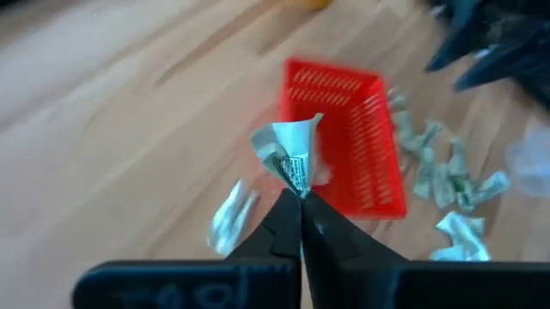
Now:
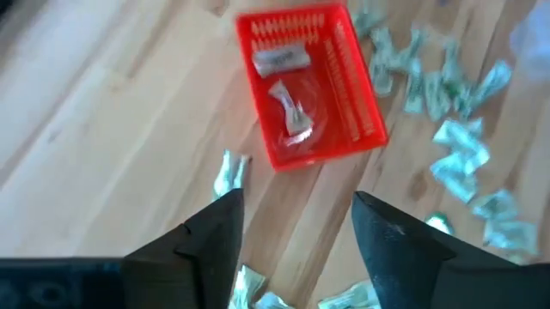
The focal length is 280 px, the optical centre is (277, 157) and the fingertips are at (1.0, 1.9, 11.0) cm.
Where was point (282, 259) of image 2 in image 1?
out of view
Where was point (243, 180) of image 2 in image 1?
[246, 220]
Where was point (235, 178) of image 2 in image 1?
[238, 216]
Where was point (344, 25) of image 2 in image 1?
[380, 99]
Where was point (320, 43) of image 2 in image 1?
[347, 107]
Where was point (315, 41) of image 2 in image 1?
[343, 103]
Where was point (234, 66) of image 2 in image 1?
[264, 104]
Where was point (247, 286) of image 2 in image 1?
out of view
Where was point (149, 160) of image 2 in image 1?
[150, 173]
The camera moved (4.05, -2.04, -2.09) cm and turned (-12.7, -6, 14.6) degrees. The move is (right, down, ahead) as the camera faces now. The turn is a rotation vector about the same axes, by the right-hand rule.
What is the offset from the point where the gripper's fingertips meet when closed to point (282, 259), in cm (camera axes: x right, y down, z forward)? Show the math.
In image 1: out of view, so can't triangulate
Depth ≈ 28.0 cm
Right of the camera = (x − centre x) × depth / focal length = (282 − 277) × 28.0 / 280 = 0.5 cm
Down from the camera = (y − centre y) × depth / focal length = (259 − 157) × 28.0 / 280 = 10.2 cm
Offset = (right, down, depth) − fingertips = (0.5, 10.2, 28.0) − (1.0, 1.9, 11.0) = (-0.5, 8.3, 17.0) cm
If I closed now, would that point be between the fingertips? no
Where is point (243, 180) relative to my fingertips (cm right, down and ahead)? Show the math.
In image 1: (246, 220)
Lens distortion: small
With the camera's turn undone = (246, 220) rotated by (12.7, 6, -14.6) degrees = (284, 159)
Disparity in x = 284 − 243 = 41 px
Pixels from centre = 284 − 277 = 7 px
Depth = (focal length × move right − pixels from centre × move ahead) / disparity = (280 × 4.05 − 7 × (-2.09)) / 41 = (1134 − (-14.63)) / 41 = 1148.63 / 41 = 28.0 cm
Right of the camera = (x − centre x) × depth / focal length = (243 − 277) × 28.0 / 280 = -3.4 cm
Down from the camera = (y − centre y) × depth / focal length = (180 − 157) × 28.0 / 280 = 2.3 cm
Offset = (right, down, depth) − fingertips = (-3.4, 2.3, 28.0) − (1.0, 1.9, 11.0) = (-4.4, 0.4, 17.0) cm
If I closed now, would that point be between the fingertips? no
